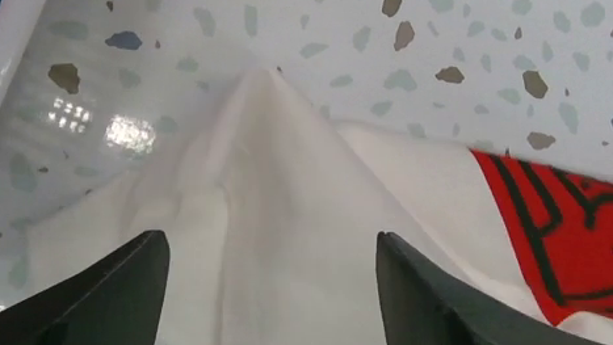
whats the distance to the white cloth @ [271, 200] from the gripper fingers
I need it in metres. Answer in JSON.

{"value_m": 0.148}

I'm aiming for the red logo @ [603, 248]: left or right from here? Answer in JSON.

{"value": "right"}

Going 0.2 m along the direction the fingers point: short of the red logo @ [603, 248] still? Answer in JSON.

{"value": false}

